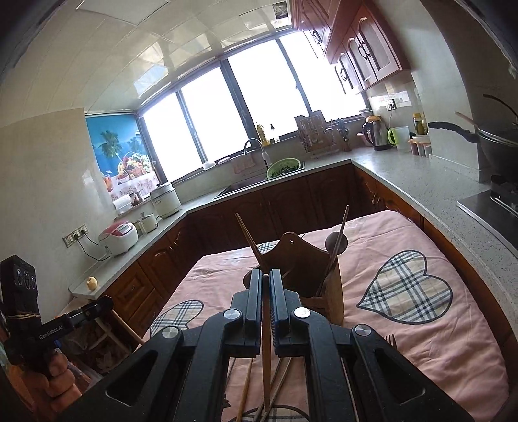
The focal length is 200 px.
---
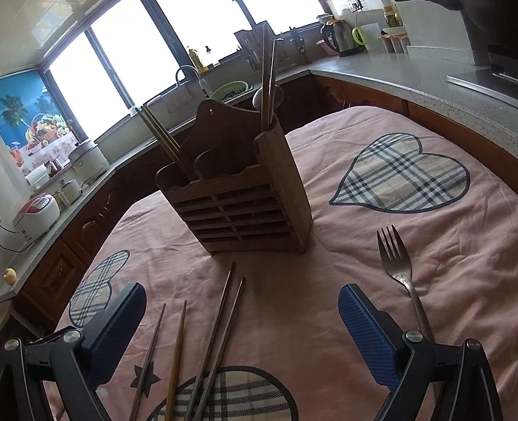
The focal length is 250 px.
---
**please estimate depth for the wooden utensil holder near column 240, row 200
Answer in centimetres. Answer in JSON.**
{"value_cm": 23.5}

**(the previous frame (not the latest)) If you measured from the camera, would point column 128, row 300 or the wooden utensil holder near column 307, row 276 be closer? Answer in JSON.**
{"value": "wooden utensil holder near column 307, row 276"}

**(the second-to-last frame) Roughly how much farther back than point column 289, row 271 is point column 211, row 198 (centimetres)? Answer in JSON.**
{"value_cm": 135.0}

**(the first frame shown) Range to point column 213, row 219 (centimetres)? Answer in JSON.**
{"value_cm": 158.4}

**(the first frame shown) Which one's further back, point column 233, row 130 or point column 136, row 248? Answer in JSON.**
{"value": "point column 233, row 130"}

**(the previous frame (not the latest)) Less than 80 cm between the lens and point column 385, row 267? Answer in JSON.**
{"value": true}

